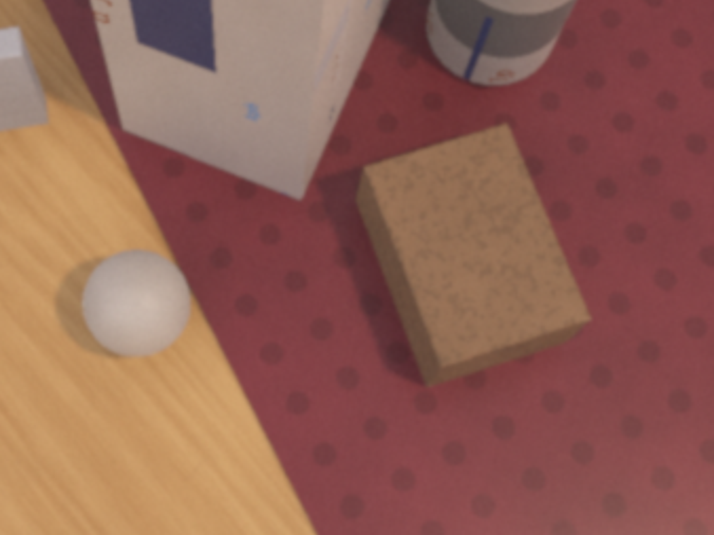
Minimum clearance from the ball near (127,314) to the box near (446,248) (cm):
7.5
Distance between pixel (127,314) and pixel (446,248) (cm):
11.7
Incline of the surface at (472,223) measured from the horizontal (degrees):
0
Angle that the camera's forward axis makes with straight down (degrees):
19
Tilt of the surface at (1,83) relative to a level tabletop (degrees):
90
